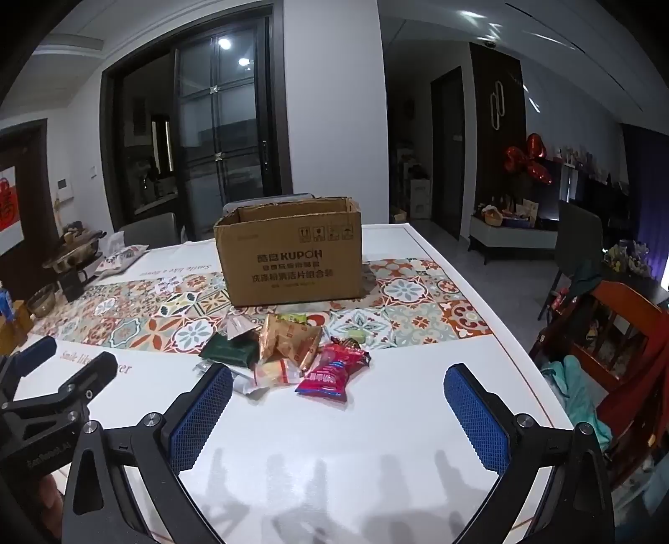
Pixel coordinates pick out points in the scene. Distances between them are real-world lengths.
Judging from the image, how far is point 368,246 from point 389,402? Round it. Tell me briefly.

Roughly 47 cm in a straight line.

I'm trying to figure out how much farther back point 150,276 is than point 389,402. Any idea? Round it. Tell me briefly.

Around 34 cm, I think.

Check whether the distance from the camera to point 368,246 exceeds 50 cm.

yes

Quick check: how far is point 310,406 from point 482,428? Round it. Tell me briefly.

Approximately 23 cm.

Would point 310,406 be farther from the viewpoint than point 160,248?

no

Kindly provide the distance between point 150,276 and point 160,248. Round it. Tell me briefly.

approx 31 cm

